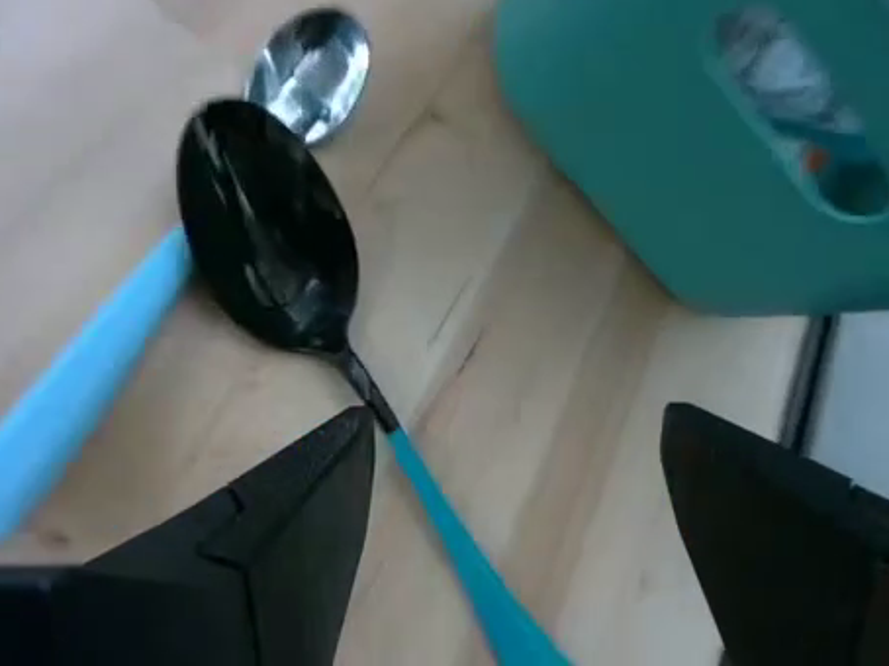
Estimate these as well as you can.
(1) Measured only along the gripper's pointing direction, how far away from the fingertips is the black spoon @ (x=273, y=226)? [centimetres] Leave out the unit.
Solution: 5.9
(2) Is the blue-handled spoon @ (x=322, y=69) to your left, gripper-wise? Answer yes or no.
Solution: Yes.
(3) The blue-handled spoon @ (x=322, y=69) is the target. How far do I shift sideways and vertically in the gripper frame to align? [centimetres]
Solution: left 5.0, up 6.1
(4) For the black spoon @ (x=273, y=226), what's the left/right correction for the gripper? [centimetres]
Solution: left 5.8
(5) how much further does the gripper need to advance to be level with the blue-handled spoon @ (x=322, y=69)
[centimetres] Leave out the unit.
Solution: 9.4
